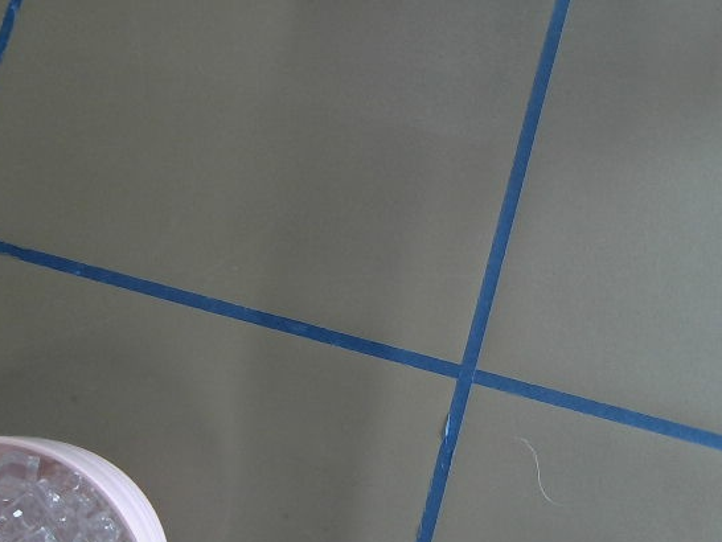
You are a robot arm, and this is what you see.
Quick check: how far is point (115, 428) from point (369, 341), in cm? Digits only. 19
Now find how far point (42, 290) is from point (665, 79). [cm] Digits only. 47
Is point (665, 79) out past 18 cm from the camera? yep
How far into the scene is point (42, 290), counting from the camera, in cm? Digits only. 46
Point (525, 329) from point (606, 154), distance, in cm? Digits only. 14
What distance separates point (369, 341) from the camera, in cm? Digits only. 43
